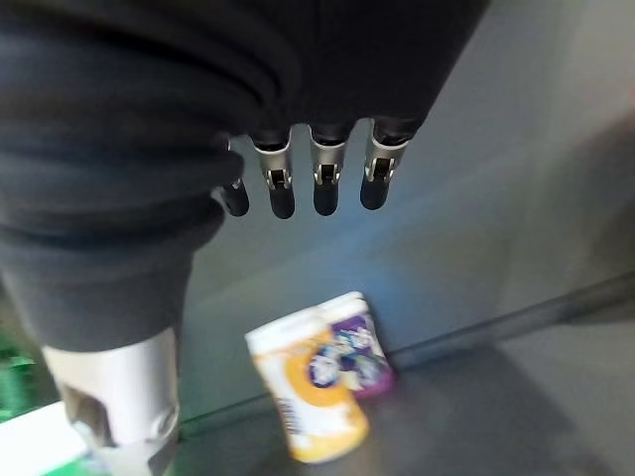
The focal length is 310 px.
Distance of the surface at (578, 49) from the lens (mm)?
Roughly 300 millimetres from the viewpoint.

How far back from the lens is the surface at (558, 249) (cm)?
The camera is 29.5 centimetres from the surface at (558, 249).

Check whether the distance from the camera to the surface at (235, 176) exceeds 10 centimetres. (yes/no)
no

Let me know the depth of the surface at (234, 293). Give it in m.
Depth: 0.398 metres.

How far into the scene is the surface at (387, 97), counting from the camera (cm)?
I'd say 7.2 centimetres.

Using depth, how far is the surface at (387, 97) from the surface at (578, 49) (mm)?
Around 378 millimetres.

